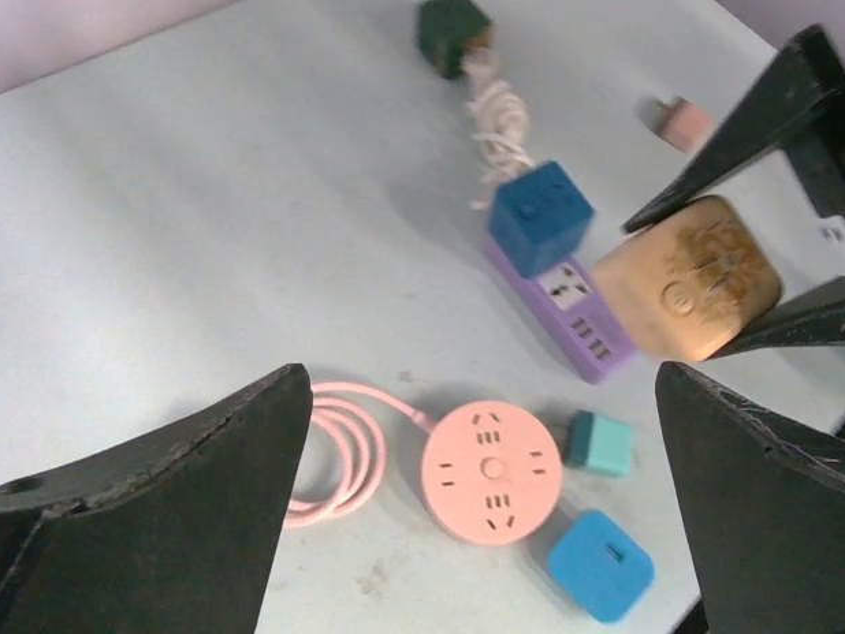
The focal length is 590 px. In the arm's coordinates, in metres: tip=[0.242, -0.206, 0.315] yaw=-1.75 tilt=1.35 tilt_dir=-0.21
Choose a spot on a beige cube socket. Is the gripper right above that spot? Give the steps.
Beige cube socket: at (687, 279)
Where the gripper would land: (429, 522)
Error right in the image ≈ 0.092 m
Error up in the image ≈ 0.068 m
Image right, in the arm's axes = (cos(yaw), sin(yaw)) = (cos(-1.75), sin(-1.75)) = (-0.178, -0.984)
Image up, in the arm's axes = (-sin(yaw), cos(yaw)) = (0.984, -0.178)
Move = error right × image right + error up × image up = 0.092 × (-0.178, -0.984) + 0.068 × (0.984, -0.178) = (0.051, -0.103) m
Goal = tip + move = (0.242, -0.206) + (0.051, -0.103) = (0.293, -0.309) m
Distance to move = √(0.051² + (-0.103)²) = 0.115 m
Lined up (within 0.02 m)? 0.115 ≥ 0.02, so no
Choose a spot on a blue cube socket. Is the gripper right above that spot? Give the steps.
Blue cube socket: at (598, 564)
Where the gripper would land: (429, 522)
Error right in the image ≈ 0.116 m
Error up in the image ≈ -0.030 m
Image right, in the arm's axes = (cos(yaw), sin(yaw)) = (cos(-1.75), sin(-1.75)) = (-0.178, -0.984)
Image up, in the arm's axes = (-sin(yaw), cos(yaw)) = (0.984, -0.178)
Move = error right × image right + error up × image up = 0.116 × (-0.178, -0.984) + (-0.030) × (0.984, -0.178) = (-0.050, -0.109) m
Goal = tip + move = (0.242, -0.206) + (-0.050, -0.109) = (0.192, -0.315) m
Distance to move = √((-0.050)² + (-0.109)²) = 0.120 m
Lined up (within 0.02 m)? 0.120 ≥ 0.02, so no
